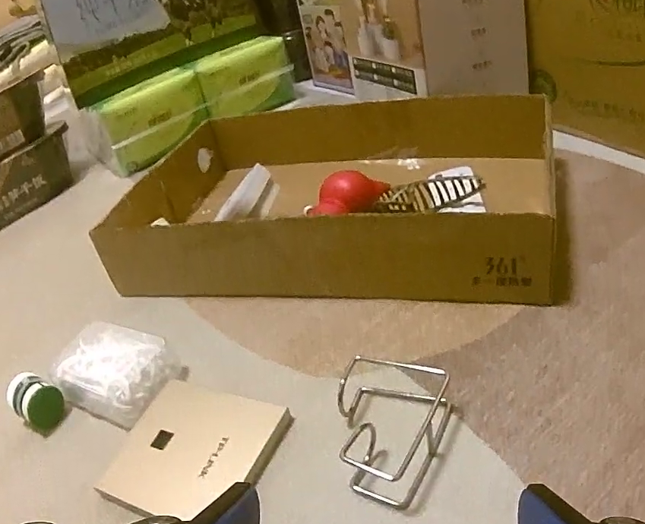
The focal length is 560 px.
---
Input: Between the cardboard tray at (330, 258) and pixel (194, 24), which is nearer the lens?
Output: the cardboard tray at (330, 258)
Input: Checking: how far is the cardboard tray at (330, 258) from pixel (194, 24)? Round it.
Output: 50 cm
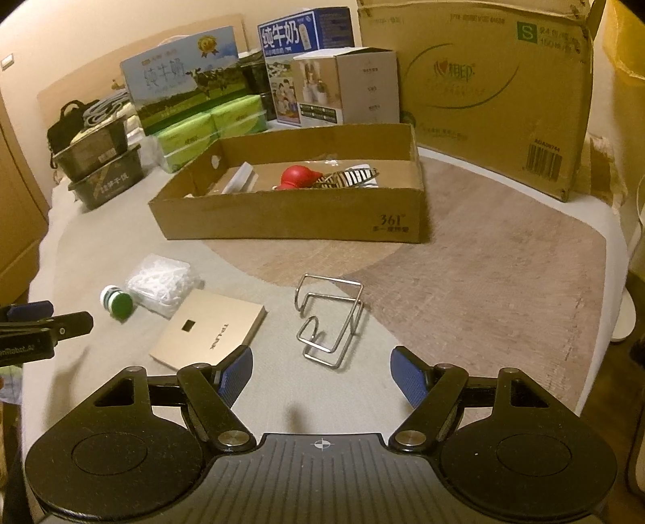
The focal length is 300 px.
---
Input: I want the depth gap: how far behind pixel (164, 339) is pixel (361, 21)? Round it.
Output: 14 cm
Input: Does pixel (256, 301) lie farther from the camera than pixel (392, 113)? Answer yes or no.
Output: no
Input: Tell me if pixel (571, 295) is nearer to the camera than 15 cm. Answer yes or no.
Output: no
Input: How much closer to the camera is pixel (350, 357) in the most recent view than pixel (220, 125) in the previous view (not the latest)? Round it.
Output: 34 cm
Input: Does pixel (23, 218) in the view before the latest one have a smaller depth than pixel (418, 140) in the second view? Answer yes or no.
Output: no
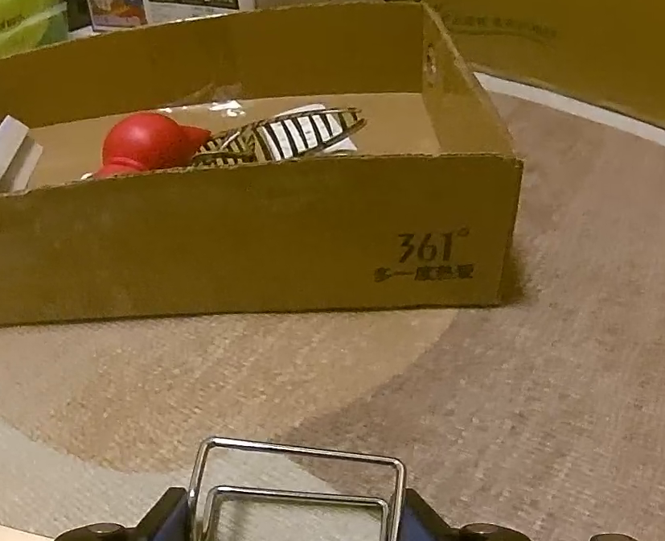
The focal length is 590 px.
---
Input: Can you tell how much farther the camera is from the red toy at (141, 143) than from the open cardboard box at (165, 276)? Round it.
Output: 5 cm
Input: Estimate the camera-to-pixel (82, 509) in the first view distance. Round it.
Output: 27 cm
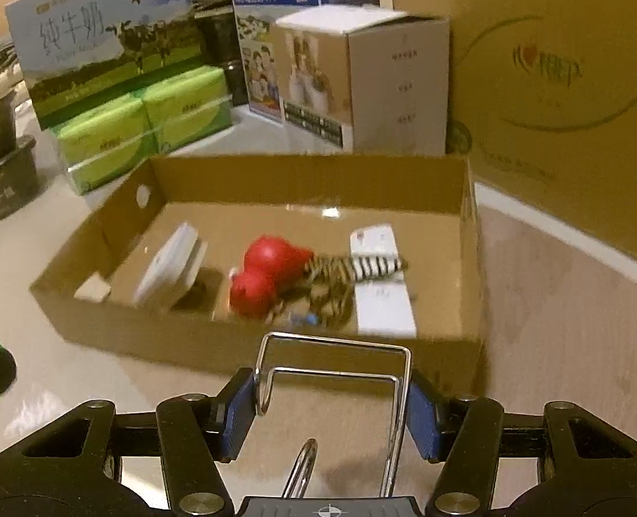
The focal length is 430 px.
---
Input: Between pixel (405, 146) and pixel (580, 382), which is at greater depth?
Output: pixel (405, 146)
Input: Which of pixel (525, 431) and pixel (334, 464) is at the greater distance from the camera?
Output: pixel (334, 464)
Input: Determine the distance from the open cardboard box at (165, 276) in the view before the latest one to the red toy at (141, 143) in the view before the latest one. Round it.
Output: 8 cm
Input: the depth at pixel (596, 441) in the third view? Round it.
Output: 18 cm
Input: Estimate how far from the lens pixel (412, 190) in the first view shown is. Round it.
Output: 42 cm
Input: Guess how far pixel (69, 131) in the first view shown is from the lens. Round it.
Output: 77 cm
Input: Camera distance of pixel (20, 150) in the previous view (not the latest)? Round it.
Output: 26 cm
